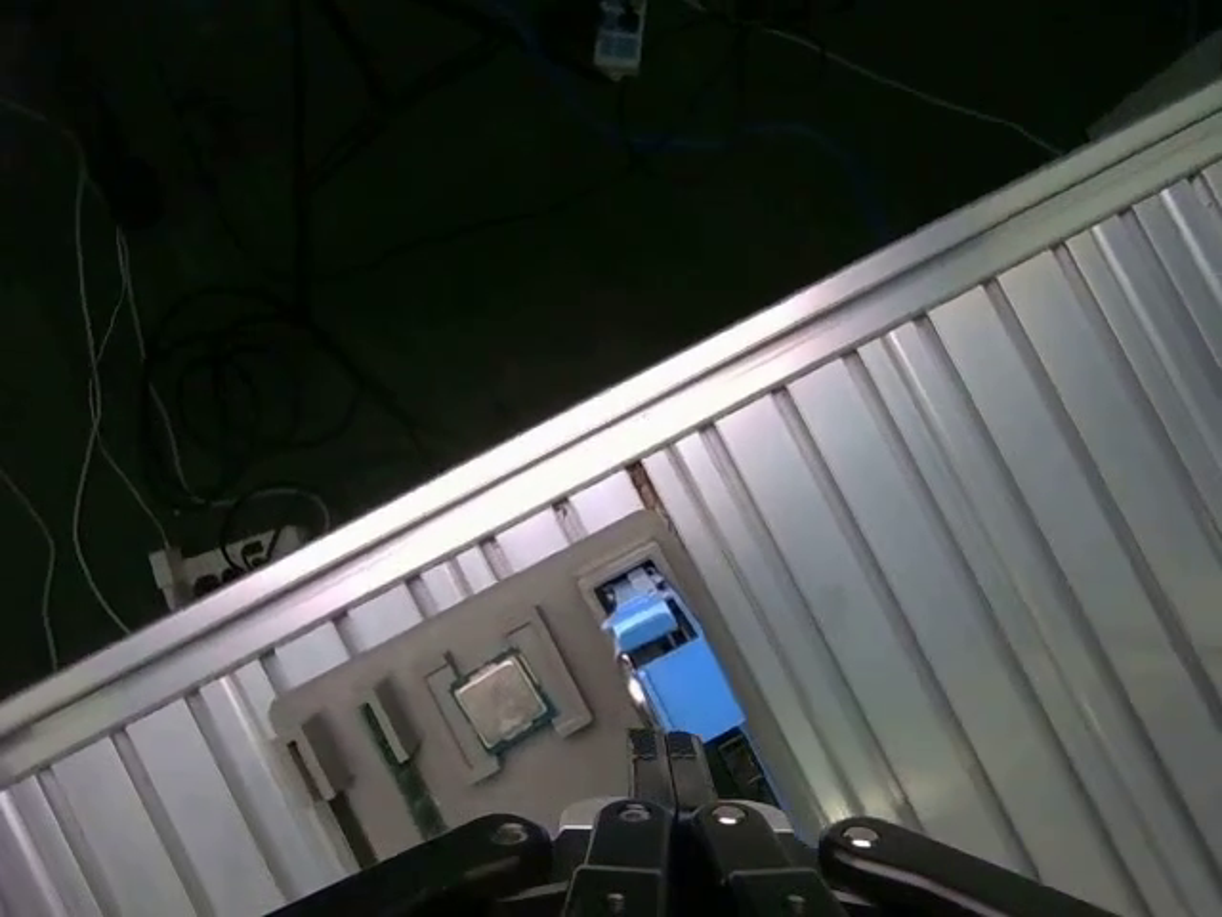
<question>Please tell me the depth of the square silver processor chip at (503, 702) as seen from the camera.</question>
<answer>34 cm</answer>
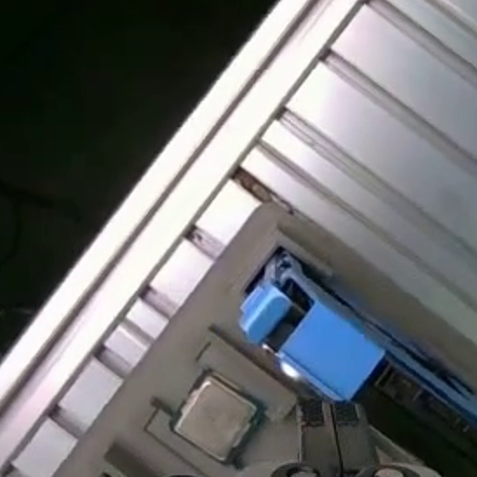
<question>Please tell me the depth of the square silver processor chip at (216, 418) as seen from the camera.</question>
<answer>34 cm</answer>
